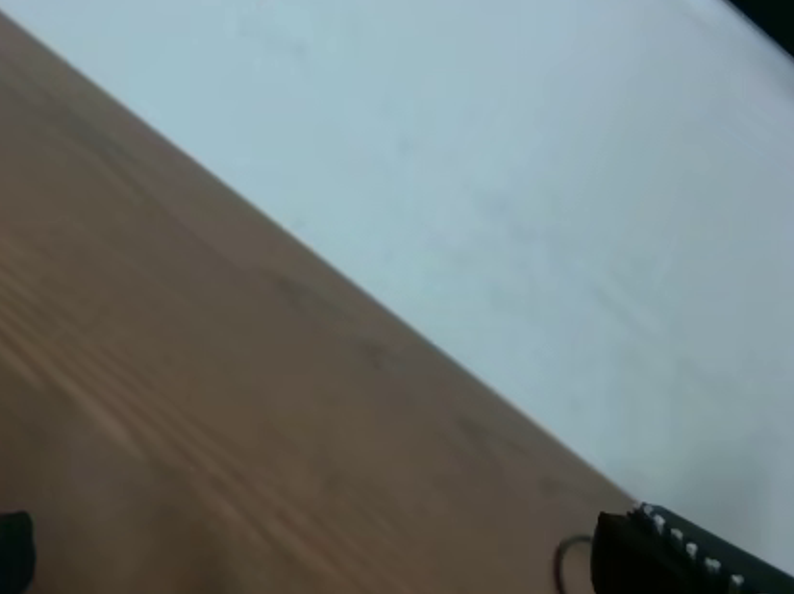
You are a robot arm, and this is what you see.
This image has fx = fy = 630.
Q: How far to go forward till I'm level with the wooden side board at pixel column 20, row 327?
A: Approximately 214 millimetres.
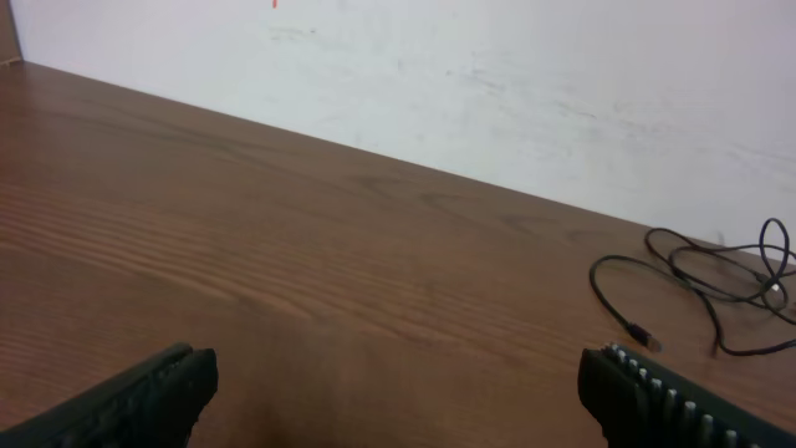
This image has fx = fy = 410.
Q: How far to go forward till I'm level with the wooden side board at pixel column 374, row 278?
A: Approximately 246 millimetres.
